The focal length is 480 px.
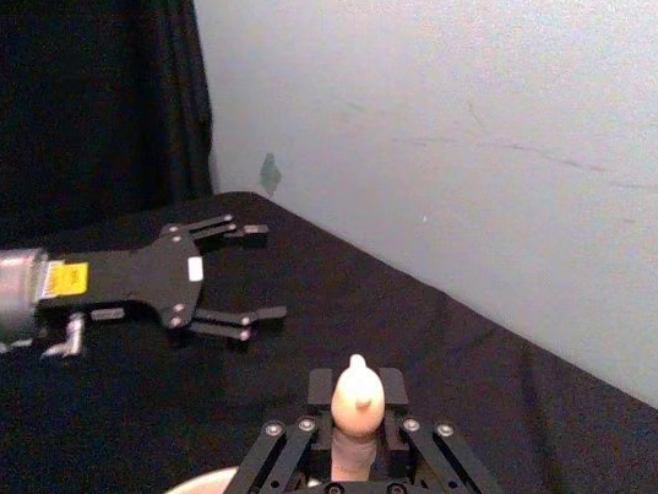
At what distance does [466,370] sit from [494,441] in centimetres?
7.4

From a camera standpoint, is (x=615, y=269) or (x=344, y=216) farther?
(x=344, y=216)

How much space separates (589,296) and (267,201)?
517mm

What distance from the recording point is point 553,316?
0.436 meters

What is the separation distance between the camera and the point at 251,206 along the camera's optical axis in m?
0.778

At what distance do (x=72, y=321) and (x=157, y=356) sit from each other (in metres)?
0.169

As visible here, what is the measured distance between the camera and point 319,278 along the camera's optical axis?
571 millimetres

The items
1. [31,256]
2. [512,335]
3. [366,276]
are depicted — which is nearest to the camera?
[31,256]

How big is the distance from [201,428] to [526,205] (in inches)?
12.92

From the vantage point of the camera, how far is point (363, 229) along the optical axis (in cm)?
62.7

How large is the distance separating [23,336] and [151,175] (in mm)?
676

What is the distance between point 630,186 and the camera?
0.350 metres

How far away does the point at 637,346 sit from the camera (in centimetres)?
38.1

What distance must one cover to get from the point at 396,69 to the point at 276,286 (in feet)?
0.899

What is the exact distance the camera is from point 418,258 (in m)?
0.558

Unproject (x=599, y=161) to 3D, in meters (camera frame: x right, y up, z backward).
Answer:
(0.207, 0.066, -0.362)

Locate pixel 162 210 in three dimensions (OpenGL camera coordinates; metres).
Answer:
(-0.268, 0.060, -0.777)

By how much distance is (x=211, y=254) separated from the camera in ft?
2.092

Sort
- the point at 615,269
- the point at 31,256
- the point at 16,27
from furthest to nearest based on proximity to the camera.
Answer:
the point at 16,27 > the point at 615,269 > the point at 31,256

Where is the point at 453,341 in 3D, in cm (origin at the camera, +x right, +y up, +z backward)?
(11.7, -8.8, -45.4)

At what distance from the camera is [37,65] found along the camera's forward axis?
753mm

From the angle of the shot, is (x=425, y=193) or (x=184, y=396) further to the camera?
(x=425, y=193)

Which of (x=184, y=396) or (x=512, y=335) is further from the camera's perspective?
(x=512, y=335)
